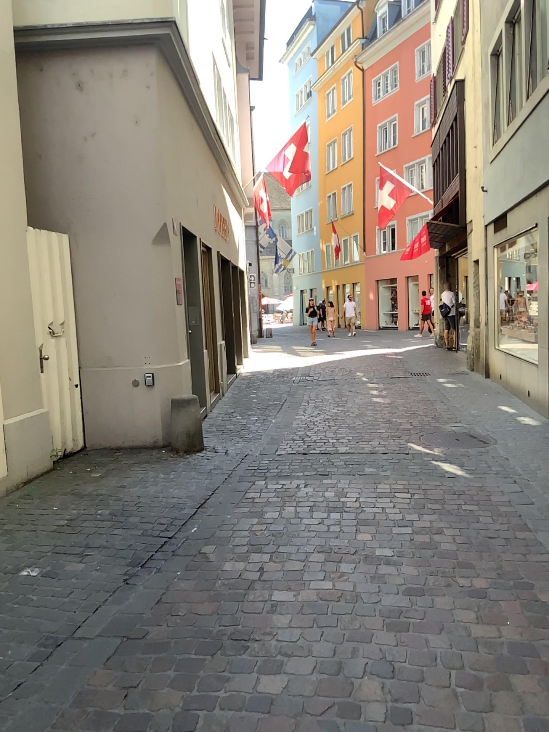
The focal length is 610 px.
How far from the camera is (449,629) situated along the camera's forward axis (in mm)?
2559

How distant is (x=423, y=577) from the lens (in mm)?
3053

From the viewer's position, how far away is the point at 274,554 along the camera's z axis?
3395mm

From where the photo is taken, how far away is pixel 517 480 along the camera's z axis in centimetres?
461

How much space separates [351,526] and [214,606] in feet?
4.00

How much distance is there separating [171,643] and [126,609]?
418mm

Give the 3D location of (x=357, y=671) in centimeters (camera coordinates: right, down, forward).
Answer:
(30, 115, 227)

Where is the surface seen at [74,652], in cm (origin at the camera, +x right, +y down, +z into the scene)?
(-83, 119, 253)

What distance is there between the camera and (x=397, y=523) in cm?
382

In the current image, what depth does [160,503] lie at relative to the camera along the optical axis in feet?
14.4

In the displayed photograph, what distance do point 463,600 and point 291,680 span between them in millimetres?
990

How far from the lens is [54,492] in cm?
470

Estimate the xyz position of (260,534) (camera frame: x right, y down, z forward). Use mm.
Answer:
(-94, 1037, 3707)

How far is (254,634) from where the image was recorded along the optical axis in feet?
8.42

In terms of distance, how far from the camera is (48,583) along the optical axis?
3160mm
